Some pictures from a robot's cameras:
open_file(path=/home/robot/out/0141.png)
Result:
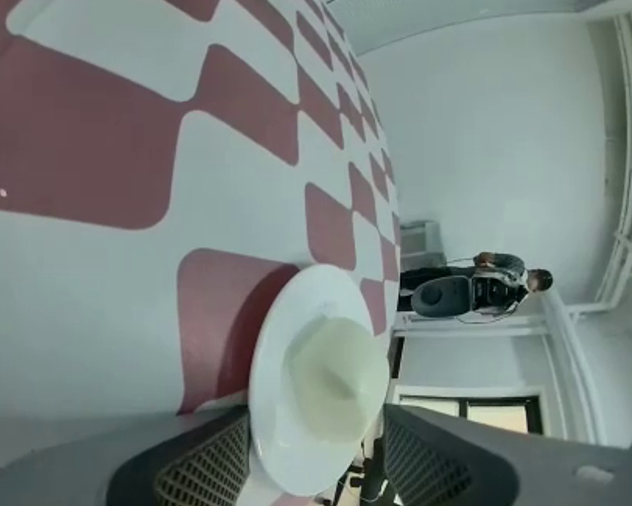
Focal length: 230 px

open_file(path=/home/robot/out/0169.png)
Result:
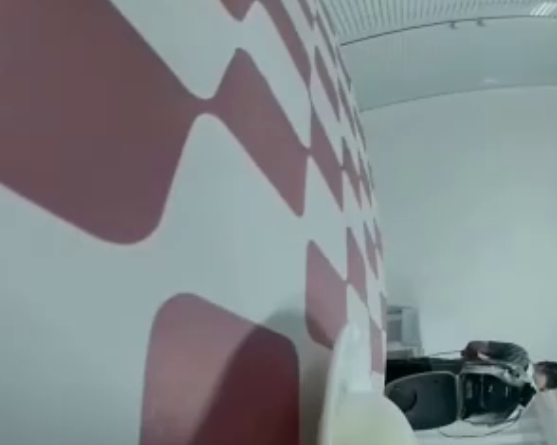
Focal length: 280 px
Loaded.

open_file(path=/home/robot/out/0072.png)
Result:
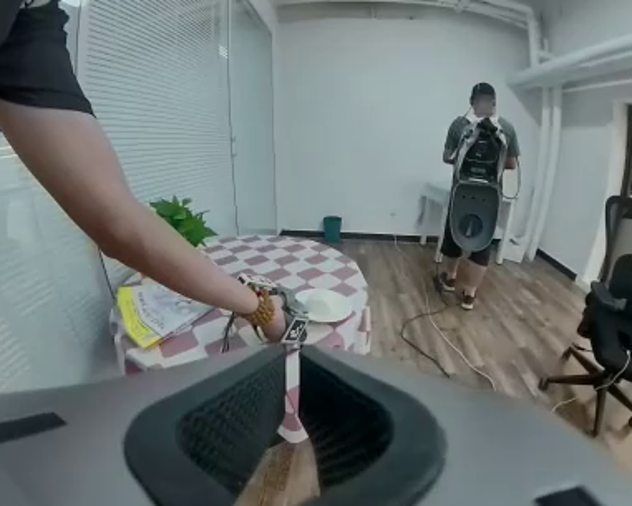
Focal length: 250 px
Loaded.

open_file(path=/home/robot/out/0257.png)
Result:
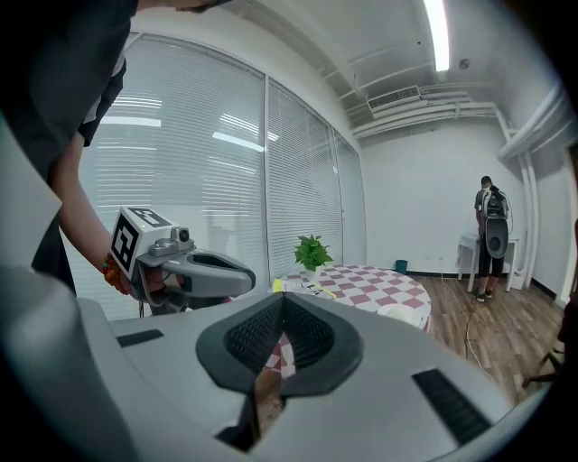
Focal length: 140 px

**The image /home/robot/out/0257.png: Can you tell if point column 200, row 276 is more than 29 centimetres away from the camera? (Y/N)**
N.

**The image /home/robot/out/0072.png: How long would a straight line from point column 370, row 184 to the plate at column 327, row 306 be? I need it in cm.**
254.1 centimetres.

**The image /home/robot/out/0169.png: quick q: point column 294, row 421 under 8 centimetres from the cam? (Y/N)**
N.

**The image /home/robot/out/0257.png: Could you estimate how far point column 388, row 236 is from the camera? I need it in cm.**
228.7 centimetres.

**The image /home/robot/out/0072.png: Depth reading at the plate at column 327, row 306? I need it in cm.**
64.7 centimetres.

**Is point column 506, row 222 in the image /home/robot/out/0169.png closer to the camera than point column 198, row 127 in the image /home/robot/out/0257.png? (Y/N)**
N.

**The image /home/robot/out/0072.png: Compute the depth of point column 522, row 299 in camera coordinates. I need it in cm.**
191.2 centimetres.

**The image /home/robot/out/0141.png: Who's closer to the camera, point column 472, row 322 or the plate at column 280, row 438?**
The plate at column 280, row 438.

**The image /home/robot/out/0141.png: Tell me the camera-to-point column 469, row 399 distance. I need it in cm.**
215.3 centimetres.

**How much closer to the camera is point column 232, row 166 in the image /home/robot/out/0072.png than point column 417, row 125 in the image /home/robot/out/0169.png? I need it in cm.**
56.5 centimetres.

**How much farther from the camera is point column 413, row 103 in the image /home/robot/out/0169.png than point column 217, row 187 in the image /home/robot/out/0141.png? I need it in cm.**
206.5 centimetres.

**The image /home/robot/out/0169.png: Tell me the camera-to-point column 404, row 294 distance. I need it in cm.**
246.6 centimetres.

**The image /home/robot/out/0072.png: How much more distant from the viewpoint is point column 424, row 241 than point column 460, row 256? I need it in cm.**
107.1 centimetres.

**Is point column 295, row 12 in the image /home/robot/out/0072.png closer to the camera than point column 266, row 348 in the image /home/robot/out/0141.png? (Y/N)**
N.

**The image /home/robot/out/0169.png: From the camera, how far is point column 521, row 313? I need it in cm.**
205.1 centimetres.

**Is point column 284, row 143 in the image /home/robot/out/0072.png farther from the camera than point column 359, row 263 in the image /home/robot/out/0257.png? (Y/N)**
Y.

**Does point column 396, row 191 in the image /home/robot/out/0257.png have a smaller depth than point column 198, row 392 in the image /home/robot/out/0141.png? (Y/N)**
N.

